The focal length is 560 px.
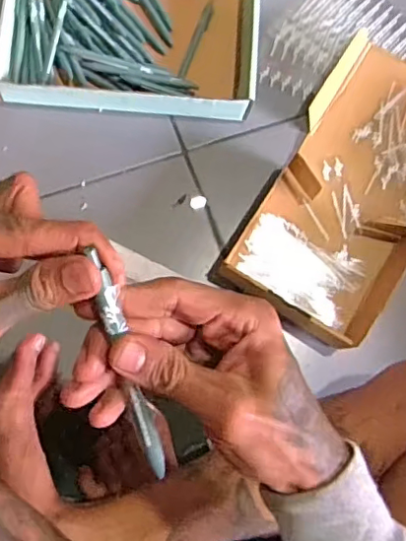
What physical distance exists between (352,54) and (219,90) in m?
0.168

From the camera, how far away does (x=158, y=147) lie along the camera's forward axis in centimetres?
67.6

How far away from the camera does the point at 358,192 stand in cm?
69.0

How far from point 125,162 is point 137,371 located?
443 millimetres

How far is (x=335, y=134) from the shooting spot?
2.294ft

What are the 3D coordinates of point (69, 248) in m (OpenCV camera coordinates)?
(-0.062, -0.010, 0.254)

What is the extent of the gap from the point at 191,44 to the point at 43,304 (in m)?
0.534

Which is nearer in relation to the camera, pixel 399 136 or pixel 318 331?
pixel 318 331

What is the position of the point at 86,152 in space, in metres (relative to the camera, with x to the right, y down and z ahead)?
(-0.144, -0.145, 0.667)

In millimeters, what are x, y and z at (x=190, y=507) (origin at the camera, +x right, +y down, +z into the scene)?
(-14, 201, 500)

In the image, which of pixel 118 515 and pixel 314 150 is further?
pixel 314 150

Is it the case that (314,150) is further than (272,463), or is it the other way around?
(314,150)

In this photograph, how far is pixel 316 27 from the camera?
725 mm

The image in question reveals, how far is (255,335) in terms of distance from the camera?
288mm

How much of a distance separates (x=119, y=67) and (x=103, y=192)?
0.157m

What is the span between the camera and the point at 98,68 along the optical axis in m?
0.661

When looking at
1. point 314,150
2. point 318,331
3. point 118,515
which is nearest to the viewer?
point 118,515

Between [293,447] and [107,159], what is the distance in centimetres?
47.4

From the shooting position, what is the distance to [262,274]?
0.640 m

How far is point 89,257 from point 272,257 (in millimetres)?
418

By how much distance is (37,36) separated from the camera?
64.2 cm

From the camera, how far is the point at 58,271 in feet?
0.833

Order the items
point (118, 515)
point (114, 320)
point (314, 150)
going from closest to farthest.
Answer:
point (114, 320) < point (118, 515) < point (314, 150)
